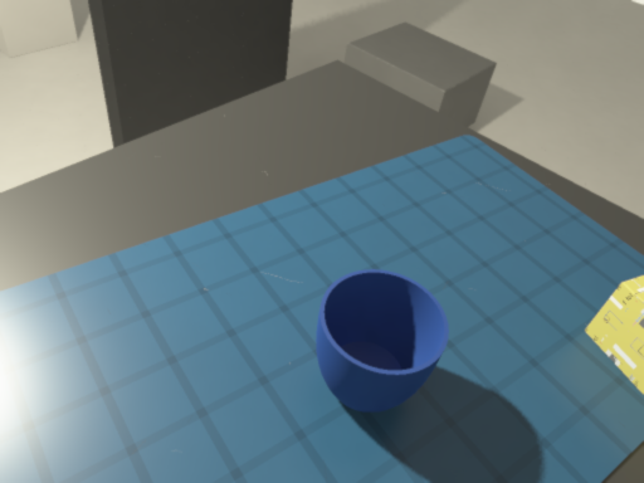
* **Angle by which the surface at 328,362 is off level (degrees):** 86
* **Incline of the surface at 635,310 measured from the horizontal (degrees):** 90
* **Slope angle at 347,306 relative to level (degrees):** 83
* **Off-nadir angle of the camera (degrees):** 46
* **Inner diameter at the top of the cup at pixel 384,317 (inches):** 3
